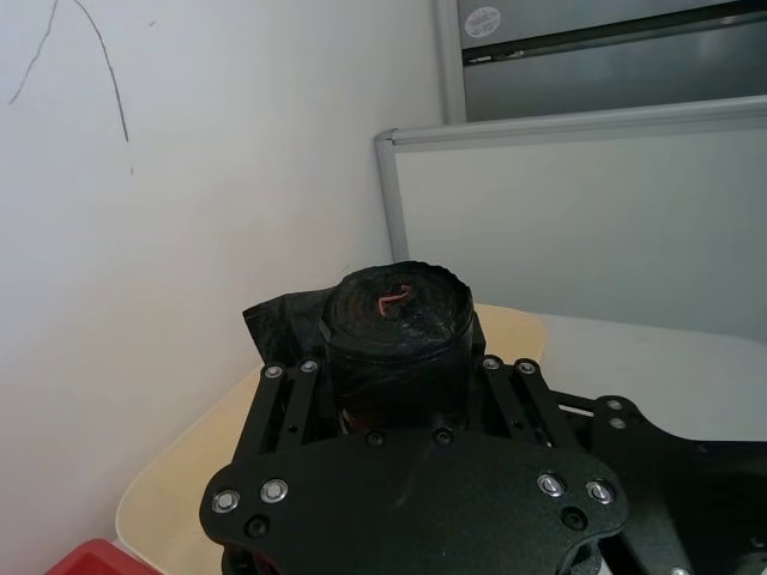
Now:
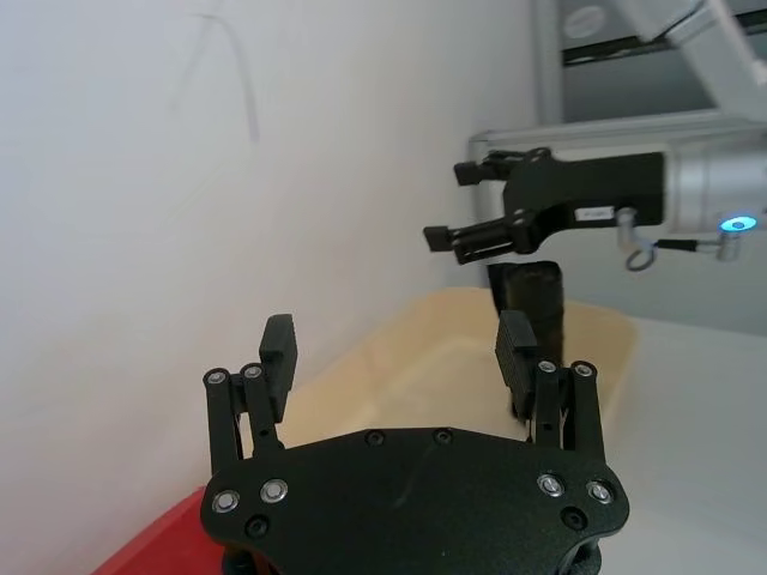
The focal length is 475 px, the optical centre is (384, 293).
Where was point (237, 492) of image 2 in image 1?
on the gripper
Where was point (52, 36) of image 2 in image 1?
out of view
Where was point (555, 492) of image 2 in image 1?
on the gripper
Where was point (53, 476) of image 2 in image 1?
out of view
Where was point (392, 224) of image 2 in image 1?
[293, 230]
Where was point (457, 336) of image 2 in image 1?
hidden
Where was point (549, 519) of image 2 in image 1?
on the gripper
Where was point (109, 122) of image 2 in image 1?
out of view
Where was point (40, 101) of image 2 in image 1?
out of view
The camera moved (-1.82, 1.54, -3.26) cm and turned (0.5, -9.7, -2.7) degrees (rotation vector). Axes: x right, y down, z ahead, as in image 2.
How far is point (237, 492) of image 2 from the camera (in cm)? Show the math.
In image 1: it moves with the camera, so can't triangulate
Estimated depth ≈ 10.2 cm
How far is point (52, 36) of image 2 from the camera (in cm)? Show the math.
In image 1: out of view, so can't triangulate
Estimated depth ≈ 31.4 cm
